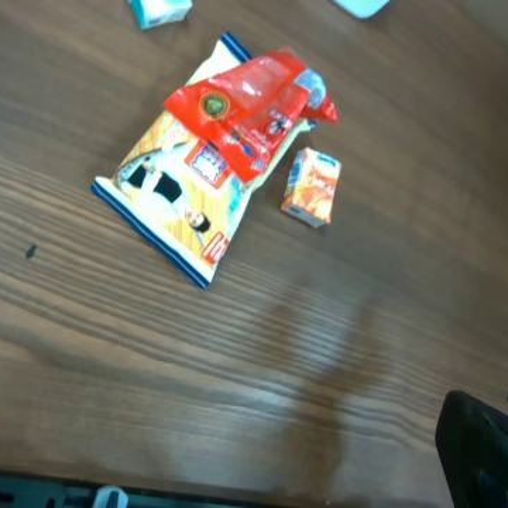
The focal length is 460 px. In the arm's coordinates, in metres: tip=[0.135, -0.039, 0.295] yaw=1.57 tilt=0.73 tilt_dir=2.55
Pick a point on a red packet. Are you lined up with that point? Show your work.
Red packet: at (242, 107)
Spot straight below the gripper: (34, 339)
Offset right in the image ≈ 0.163 m
Offset up in the image ≈ 0.212 m
Image right, in the arm's axes = (cos(yaw), sin(yaw)) = (cos(1.57), sin(1.57)) = (0.001, 1.000)
Image up, in the arm's axes = (-sin(yaw), cos(yaw)) = (-1.000, 0.001)
Move = offset right × image right + offset up × image up = 0.163 × (0.001, 1.000) + 0.212 × (-1.000, 0.001) = (-0.212, 0.163) m
Goal = tip + move = (0.135, -0.039) + (-0.212, 0.163) = (-0.077, 0.124) m
Distance to move = √((-0.212)² + 0.163²) = 0.267 m
Lined up (within 0.02 m)? 0.267 ≥ 0.02, so no
